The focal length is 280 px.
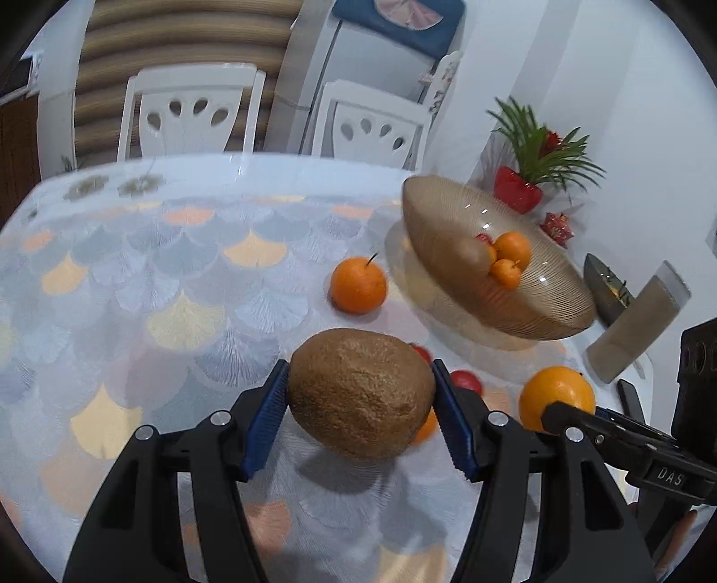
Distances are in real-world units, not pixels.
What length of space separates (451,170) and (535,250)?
546 millimetres

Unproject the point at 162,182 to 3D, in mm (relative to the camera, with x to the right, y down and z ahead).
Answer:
(-276, -158, 293)

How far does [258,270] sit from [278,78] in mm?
1446

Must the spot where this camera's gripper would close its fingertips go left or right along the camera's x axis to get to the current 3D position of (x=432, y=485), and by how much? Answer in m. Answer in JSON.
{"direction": "right", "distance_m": 0.045}

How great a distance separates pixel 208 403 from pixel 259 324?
0.216 ft

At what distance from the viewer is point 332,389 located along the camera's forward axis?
0.090 meters

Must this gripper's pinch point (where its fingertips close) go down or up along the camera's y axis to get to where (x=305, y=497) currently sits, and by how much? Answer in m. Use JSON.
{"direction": "down", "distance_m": 0.069}

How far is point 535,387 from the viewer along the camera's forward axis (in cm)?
13.2

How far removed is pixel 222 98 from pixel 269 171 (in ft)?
1.136

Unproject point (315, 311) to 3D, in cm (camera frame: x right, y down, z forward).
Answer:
(-3.2, 1.2, 20.6)

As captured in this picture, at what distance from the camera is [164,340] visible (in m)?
0.146

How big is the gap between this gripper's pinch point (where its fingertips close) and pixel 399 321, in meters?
0.103

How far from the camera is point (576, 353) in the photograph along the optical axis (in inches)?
11.91

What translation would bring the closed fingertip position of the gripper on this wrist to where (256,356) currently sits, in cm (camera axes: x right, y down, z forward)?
(-6.4, 0.4, 3.3)

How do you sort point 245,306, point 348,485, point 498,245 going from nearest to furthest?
point 348,485
point 245,306
point 498,245

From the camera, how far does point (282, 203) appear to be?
303mm

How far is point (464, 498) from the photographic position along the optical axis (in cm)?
13.1

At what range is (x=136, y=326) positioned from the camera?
142mm

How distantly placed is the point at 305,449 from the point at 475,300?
16.0cm

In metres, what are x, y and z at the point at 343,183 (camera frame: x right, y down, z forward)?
(-0.026, -0.186, 0.431)

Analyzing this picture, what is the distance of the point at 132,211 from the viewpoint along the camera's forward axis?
0.701 feet

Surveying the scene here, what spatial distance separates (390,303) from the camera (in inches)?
9.41

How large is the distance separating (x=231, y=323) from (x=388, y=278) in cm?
14.8

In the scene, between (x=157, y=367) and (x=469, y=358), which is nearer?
(x=157, y=367)

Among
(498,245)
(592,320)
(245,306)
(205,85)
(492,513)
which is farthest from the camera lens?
(205,85)

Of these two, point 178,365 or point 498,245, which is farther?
point 498,245
